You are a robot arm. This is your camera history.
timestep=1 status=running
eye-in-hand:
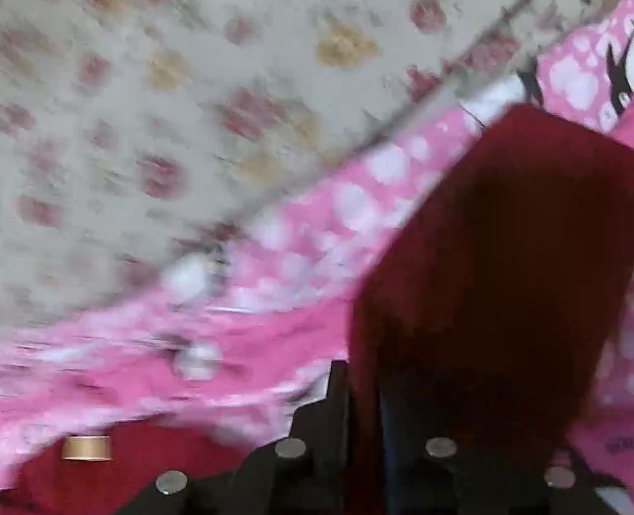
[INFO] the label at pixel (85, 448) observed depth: 9 inches
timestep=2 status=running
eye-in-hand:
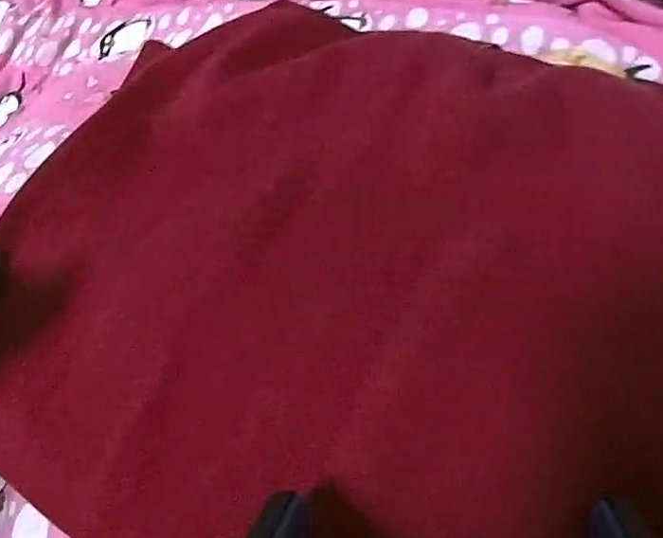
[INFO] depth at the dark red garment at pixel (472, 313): 6 inches
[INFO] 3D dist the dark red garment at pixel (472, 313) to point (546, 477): 2 inches
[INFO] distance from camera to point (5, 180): 13 inches
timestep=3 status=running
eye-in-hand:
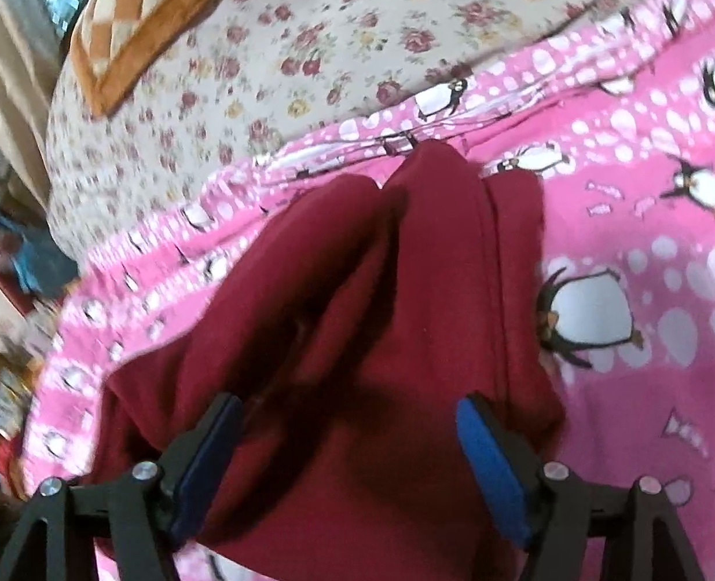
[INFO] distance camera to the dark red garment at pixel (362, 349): 6 inches
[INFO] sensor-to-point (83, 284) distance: 23 inches
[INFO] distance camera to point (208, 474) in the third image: 3 inches
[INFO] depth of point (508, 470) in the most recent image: 3 inches
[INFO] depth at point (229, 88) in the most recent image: 14 inches
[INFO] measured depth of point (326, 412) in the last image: 6 inches
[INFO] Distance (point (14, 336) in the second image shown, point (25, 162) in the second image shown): 7 inches
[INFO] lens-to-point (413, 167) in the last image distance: 8 inches
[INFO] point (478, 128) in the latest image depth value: 10 inches
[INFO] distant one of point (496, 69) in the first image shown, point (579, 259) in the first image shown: Point (496, 69) in the first image shown
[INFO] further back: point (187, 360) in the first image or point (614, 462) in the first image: Point (187, 360) in the first image
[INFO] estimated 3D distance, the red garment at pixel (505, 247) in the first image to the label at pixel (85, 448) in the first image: 12 inches
